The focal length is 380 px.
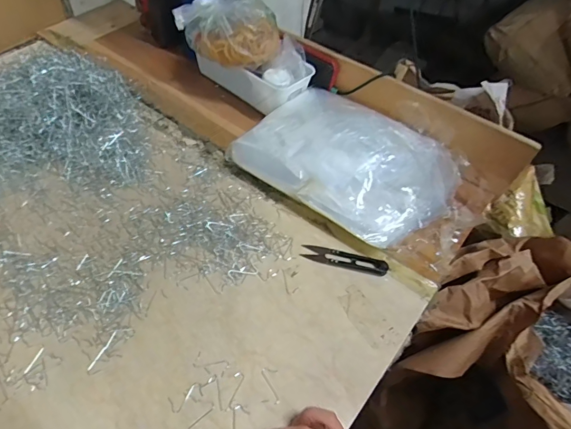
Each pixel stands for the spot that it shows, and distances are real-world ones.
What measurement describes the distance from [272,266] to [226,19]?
13.95 inches

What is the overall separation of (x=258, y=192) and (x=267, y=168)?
0.120 ft

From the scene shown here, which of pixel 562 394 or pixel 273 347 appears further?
pixel 562 394

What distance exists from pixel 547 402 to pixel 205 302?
426 millimetres

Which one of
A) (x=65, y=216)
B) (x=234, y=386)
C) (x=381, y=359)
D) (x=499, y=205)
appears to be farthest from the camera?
(x=499, y=205)

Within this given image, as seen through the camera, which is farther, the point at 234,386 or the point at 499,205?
the point at 499,205

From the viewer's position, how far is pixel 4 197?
458 mm

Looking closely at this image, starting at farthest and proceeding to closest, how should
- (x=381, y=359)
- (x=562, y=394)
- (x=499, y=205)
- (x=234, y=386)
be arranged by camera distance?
(x=499, y=205) → (x=562, y=394) → (x=381, y=359) → (x=234, y=386)

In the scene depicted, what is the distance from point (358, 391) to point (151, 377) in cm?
20.9

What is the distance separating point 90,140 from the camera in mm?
522

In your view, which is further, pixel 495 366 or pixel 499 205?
pixel 499 205

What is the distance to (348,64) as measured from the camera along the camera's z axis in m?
0.612

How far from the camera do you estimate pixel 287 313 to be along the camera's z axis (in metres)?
0.421

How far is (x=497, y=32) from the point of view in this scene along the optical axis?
4.852ft

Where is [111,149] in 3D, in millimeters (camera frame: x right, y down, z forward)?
(-231, -85, 494)

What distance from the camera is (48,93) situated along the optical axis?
49.0 centimetres

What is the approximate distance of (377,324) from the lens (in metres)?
0.430

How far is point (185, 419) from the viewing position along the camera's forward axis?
32.9 centimetres

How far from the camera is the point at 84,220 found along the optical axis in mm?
454

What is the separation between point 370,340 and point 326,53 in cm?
42.7

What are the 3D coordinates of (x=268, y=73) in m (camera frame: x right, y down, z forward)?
(-0.030, -0.204, 0.597)

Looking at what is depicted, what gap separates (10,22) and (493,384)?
3.150 feet

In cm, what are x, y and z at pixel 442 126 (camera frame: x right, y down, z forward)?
(21.0, -11.6, 57.6)
